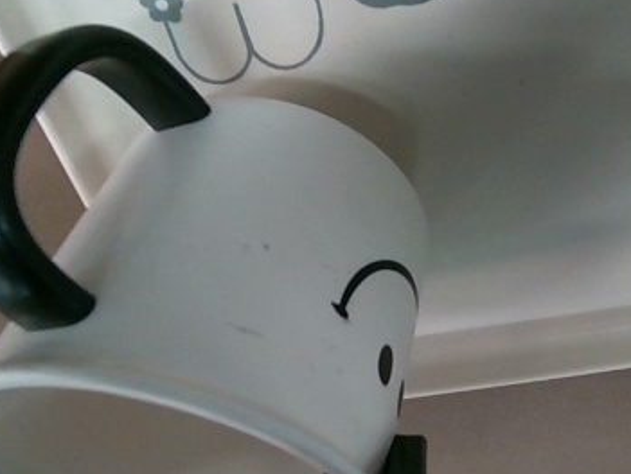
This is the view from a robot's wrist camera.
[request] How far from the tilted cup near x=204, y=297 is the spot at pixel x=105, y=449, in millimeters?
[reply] 72
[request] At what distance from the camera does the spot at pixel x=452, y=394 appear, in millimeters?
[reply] 260
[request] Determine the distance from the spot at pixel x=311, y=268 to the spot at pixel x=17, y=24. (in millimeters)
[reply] 111
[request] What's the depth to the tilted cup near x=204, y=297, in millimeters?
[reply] 124
